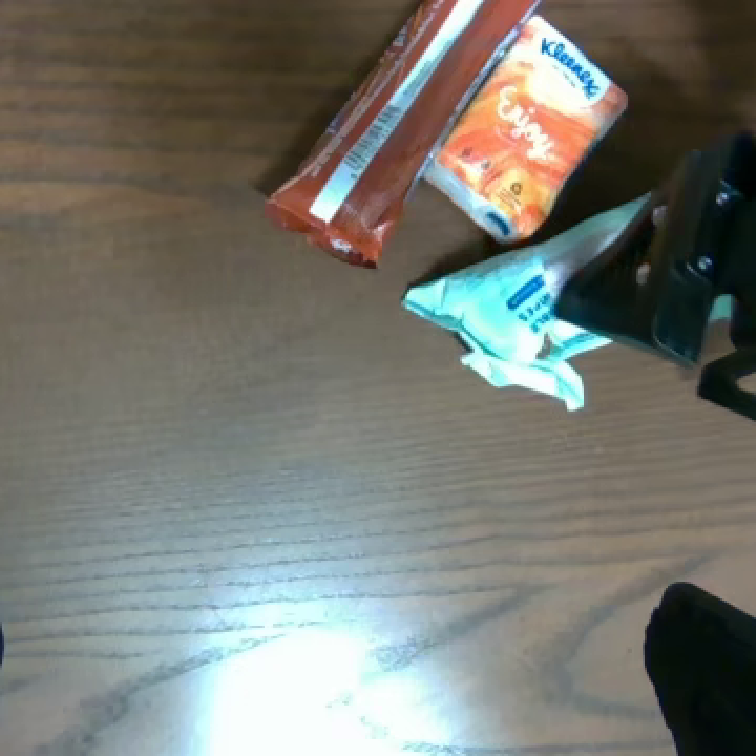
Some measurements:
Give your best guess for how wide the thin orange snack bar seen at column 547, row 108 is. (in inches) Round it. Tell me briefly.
Around 2 in, I'd say.

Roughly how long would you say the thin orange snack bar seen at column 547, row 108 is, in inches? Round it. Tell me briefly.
3 in or so.

